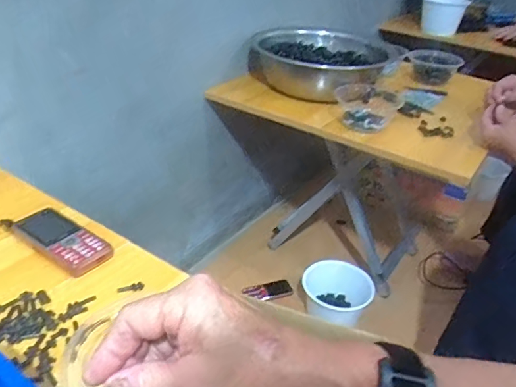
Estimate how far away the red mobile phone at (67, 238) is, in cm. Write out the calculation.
Opposite edges: (9, 227), (113, 253)
True size across the view ≈ 13.0 cm
Size in pixels = √((113 − 9)² + (253 − 227)²) = 107 px
Focal length ≈ 470 px
Depth = focal length × true size / size in pixels = 470 × 13.0 / 107 = 57.1 cm
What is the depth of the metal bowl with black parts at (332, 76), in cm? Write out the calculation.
Opposite edges: (250, 45), (395, 61)
True size across the view ≈ 35.4 cm
Size in pixels = √((395 − 250)² + (61 − 45)²) = 146 px
Depth = focal length × true size / size in pixels = 470 × 35.4 / 146 = 114.0 cm
